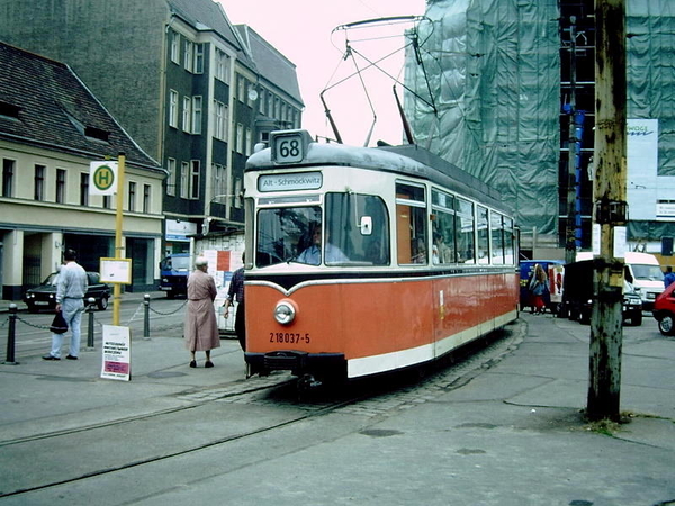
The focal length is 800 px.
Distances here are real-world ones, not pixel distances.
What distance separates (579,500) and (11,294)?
3271cm

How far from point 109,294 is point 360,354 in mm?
25901

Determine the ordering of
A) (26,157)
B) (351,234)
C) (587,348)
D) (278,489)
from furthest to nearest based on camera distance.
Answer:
(26,157) > (587,348) > (351,234) > (278,489)

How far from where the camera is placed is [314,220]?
9.62m

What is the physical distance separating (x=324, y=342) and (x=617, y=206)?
3.61 meters

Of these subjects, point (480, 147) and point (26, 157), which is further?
point (480, 147)

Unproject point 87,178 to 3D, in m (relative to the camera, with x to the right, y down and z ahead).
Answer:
(-12.38, -3.70, 39.50)

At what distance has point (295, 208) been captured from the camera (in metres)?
9.77

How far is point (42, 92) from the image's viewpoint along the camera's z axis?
3934cm

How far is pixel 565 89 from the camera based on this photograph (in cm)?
4825

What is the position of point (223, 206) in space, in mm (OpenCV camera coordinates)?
(-7533, -3080, 52688)

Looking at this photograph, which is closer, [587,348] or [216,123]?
[587,348]

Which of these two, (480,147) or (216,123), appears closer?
(480,147)

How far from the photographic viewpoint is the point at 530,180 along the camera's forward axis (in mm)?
43000

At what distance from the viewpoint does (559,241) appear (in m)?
47.2

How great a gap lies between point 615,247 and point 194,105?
145ft

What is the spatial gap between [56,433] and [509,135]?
37838 millimetres

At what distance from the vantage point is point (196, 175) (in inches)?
1969

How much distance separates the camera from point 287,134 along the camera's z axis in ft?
32.4

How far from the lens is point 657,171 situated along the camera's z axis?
1758 inches

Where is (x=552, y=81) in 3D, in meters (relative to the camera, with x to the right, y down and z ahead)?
(11.45, -9.12, 42.44)

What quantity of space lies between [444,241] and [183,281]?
29.1 meters

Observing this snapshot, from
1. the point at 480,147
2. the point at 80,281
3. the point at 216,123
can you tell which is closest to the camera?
the point at 80,281
